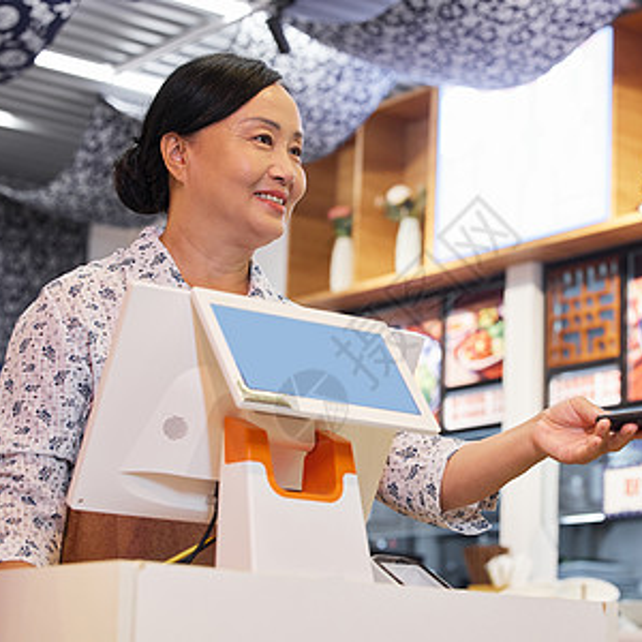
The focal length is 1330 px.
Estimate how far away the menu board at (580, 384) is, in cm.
493.0
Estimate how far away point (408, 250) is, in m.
5.62
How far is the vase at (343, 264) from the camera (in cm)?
593.2
